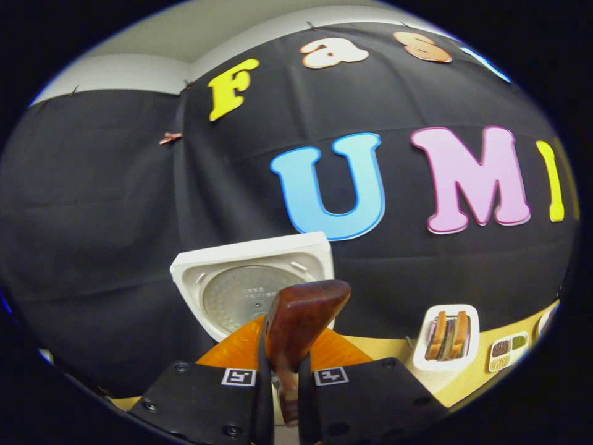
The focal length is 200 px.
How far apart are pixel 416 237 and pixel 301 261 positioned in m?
0.367

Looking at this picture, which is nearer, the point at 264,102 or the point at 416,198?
the point at 416,198

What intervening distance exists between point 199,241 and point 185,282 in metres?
0.495

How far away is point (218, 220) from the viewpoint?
64.4cm

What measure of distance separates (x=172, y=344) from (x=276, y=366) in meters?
1.107

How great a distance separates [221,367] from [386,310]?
22.30 inches

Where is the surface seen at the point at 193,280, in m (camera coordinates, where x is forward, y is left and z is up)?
(0.251, 0.149, -0.097)

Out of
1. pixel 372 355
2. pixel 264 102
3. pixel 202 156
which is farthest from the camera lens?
pixel 202 156

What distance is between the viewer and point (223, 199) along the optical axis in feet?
2.027

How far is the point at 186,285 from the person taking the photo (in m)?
0.248

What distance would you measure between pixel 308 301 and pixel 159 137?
1.075 m

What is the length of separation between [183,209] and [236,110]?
47.8 cm

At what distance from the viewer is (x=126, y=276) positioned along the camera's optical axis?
65.1 centimetres

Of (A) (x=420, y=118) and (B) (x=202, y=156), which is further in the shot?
(B) (x=202, y=156)

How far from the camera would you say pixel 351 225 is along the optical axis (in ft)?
1.669

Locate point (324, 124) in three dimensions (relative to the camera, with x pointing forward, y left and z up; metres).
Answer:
(0.485, -0.082, 0.307)

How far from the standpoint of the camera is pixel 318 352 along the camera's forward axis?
82 mm

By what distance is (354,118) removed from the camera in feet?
1.493

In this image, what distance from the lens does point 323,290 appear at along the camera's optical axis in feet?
0.241

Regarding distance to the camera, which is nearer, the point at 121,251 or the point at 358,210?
the point at 358,210

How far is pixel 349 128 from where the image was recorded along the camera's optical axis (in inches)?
18.30

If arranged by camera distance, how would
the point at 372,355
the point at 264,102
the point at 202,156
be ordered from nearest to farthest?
1. the point at 372,355
2. the point at 264,102
3. the point at 202,156

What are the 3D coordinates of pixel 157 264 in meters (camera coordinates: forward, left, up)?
(0.710, 0.616, -0.210)
